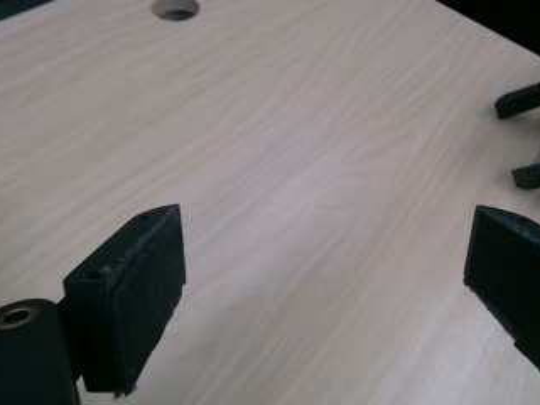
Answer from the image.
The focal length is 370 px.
**Question:** how far apart the surface at <223, 117> and the surface at <518, 363>
A) 60.4 cm
B) 28.3 cm
**Answer:** B

**Question:** Is the gap between the camera and the surface at <97, 86> smaller than 50 cm?
A) No
B) Yes
**Answer:** B

**Question:** Checking: how far is the surface at <154, 159> from my camera right now?
A) 58.3 cm
B) 28.9 cm
**Answer:** B

